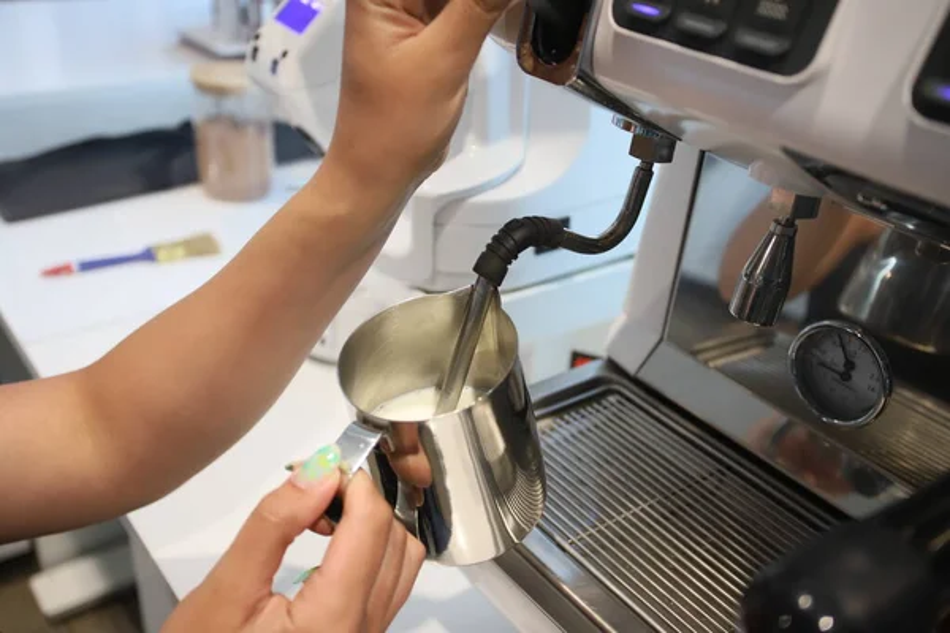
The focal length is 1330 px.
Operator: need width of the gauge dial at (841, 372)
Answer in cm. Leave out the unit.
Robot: 5.6
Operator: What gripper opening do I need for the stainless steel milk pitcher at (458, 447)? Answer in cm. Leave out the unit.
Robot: 8.4
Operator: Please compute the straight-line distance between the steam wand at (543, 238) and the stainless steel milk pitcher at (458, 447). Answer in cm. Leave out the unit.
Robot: 10.2
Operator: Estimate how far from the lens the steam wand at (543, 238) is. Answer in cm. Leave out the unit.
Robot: 59.5
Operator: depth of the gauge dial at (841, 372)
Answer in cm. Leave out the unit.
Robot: 65.9
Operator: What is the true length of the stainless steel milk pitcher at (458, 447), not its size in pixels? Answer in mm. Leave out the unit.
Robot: 119
